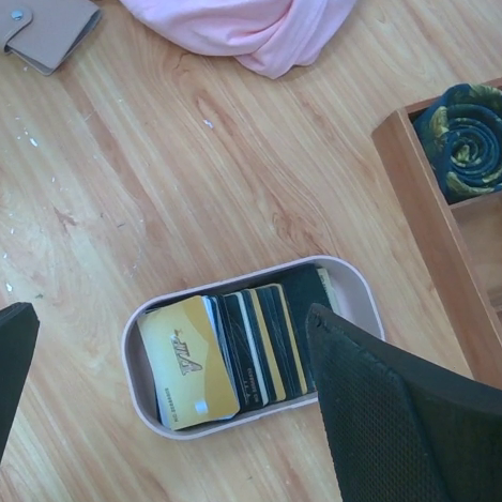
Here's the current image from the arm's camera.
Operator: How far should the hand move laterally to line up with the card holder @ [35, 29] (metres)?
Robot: 0.122 m left
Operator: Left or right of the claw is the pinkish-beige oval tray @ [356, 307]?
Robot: Right
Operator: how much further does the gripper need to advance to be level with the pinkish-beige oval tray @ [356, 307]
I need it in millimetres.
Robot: Approx. 122 mm
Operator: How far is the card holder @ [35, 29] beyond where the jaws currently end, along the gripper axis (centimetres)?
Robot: Approx. 31.9 cm
